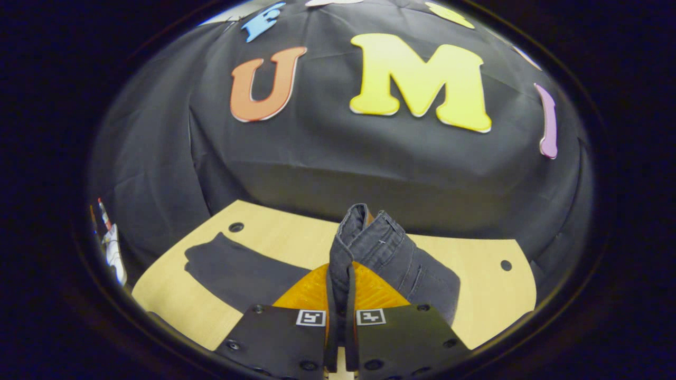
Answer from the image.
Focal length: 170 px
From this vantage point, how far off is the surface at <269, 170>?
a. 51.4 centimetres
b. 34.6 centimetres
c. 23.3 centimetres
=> a.
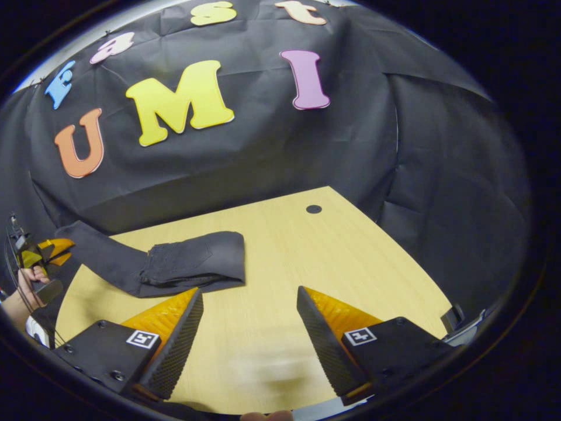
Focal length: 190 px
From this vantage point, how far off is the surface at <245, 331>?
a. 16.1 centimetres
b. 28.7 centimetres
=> b.
